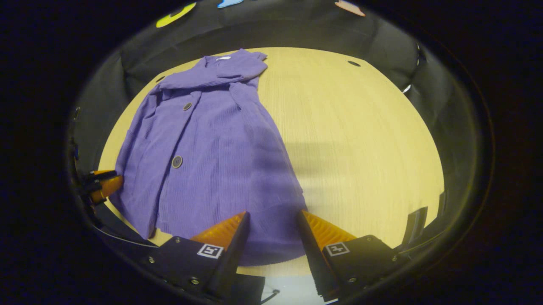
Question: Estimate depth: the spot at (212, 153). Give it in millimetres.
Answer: About 168 millimetres

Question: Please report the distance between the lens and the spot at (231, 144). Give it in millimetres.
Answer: About 173 millimetres

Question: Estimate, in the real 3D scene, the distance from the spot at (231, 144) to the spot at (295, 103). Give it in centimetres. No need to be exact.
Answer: About 14 centimetres

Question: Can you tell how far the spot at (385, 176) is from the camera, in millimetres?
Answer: About 153 millimetres

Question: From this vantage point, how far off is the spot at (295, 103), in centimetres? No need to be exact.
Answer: About 23 centimetres

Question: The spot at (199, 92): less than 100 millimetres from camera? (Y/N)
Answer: N

